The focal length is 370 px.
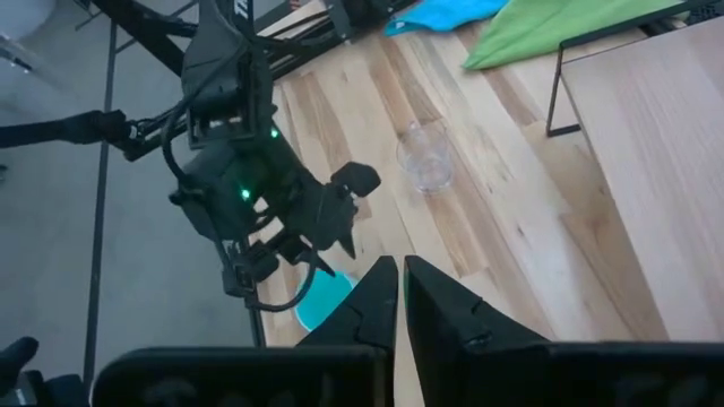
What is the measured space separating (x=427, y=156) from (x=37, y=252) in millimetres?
2961

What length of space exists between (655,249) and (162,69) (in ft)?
10.377

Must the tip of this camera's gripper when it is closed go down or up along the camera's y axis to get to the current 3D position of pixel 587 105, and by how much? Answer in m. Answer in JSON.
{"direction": "up", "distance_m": 0.126}

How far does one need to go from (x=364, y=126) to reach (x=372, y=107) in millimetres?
40

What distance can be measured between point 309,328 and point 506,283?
11.39 inches

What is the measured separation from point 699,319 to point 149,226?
7.869ft

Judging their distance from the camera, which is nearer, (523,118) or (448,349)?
(448,349)

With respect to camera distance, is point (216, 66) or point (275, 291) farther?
point (275, 291)

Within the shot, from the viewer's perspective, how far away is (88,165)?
2619 mm

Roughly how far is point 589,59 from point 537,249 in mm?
240

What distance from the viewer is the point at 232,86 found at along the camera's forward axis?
0.307m

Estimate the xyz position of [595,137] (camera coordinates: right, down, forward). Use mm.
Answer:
(239, -71, 375)

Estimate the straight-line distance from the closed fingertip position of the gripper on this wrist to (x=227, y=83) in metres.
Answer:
0.265

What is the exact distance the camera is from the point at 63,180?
266.2cm

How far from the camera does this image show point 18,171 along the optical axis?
2940 mm

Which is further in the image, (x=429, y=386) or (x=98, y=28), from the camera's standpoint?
(x=98, y=28)

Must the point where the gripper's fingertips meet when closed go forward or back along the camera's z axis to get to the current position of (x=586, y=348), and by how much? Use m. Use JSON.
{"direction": "back", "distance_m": 0.074}

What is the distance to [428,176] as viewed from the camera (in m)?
0.593

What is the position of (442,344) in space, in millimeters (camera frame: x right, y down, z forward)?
(15, 26, 68)

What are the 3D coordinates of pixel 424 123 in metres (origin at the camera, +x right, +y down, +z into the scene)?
(0.106, -0.142, 0.634)

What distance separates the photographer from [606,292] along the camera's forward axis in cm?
44.9

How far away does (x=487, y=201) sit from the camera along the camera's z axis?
54.4cm

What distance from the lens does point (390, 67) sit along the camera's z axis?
710 mm

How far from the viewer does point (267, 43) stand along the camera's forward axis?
2.457 ft

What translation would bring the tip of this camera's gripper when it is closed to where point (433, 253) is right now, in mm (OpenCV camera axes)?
(93, 52, 435)

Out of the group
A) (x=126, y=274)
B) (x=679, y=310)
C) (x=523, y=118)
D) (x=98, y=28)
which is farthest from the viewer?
(x=98, y=28)

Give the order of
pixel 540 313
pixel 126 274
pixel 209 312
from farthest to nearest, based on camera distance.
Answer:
pixel 126 274, pixel 209 312, pixel 540 313
